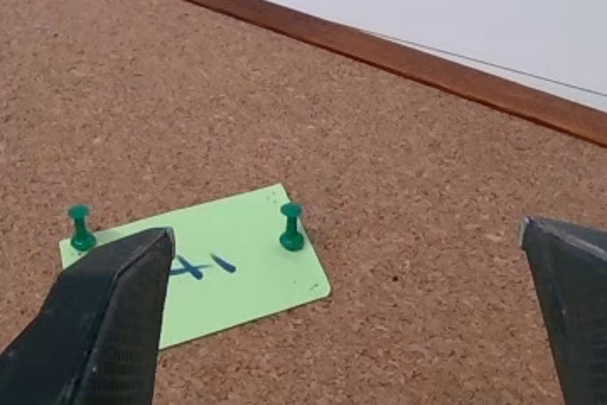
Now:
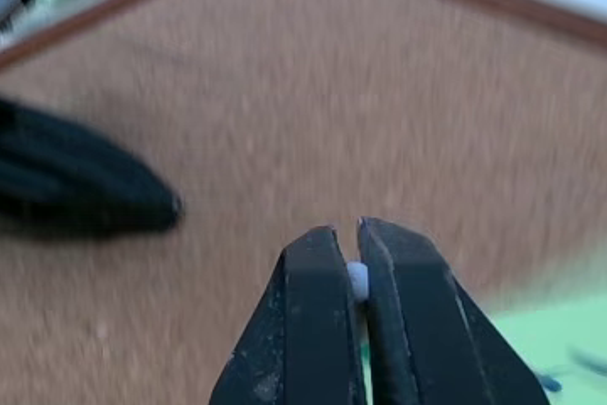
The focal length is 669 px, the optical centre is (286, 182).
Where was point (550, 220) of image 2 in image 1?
[210, 143]
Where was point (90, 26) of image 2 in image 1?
out of view
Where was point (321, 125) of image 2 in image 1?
[42, 91]
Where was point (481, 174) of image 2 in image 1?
[165, 117]
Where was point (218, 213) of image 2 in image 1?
out of view
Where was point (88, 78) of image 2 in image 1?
out of view
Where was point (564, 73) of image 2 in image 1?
[229, 44]
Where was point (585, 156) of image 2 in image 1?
[238, 99]
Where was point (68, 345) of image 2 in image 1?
out of view
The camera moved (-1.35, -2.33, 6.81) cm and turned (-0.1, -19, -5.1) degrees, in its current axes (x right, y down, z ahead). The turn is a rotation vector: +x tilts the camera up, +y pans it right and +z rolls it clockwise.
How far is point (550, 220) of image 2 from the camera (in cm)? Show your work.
In image 1: (210, 143)
Lens distortion: small
Without the rotation = (210, 143) rotated by (0.1, 19, 5.1) degrees = (438, 144)
Disparity in x = 438 - 550 = -112 px
Pixels from centre = 438 - 286 = 152 px
Depth = (focal length × move right - pixels from centre × move ahead) / disparity = (669 × (-1.35) - 152 × 6.81) / (-112) = (-903.15 - 1035.12) / (-112) = -1938.27 / (-112) = 17.3 cm
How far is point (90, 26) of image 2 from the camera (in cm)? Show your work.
In image 1: out of view, so can't triangulate
Depth by eye ≈ 30.0 cm
